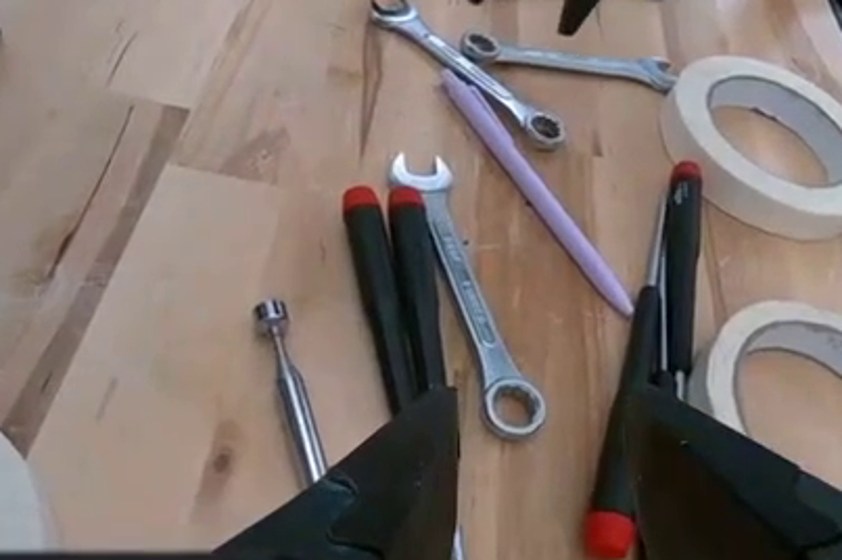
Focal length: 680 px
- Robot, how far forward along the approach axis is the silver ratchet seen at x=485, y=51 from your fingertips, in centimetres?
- 26.9cm.
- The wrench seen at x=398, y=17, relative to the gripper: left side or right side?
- Left.
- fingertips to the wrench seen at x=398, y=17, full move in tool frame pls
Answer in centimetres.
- Left: 5.4cm, up: 7.5cm, forward: 26.9cm.
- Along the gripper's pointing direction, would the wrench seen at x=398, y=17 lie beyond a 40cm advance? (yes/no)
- No.
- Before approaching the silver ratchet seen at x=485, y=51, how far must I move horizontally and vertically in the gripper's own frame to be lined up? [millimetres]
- Left: 10mm, up: 59mm.
